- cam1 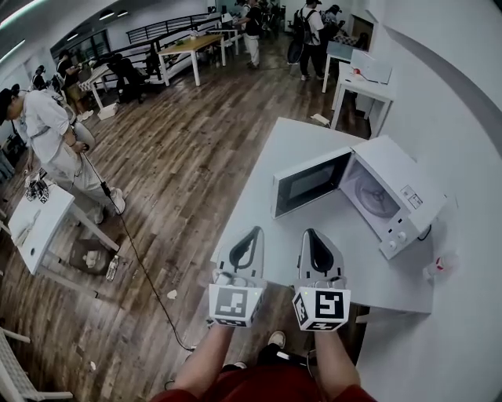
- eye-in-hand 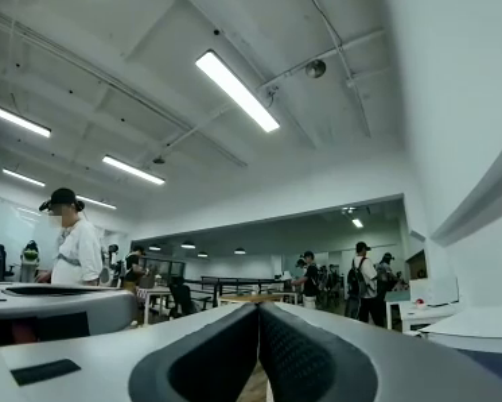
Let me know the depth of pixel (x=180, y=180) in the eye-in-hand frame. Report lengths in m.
5.25
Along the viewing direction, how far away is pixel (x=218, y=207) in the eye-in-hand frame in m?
4.22
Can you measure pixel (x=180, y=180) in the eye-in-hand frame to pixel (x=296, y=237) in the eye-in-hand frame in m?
3.34
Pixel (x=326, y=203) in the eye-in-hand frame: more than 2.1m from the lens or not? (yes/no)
yes
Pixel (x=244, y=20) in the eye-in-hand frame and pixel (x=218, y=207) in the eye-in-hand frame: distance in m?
3.28
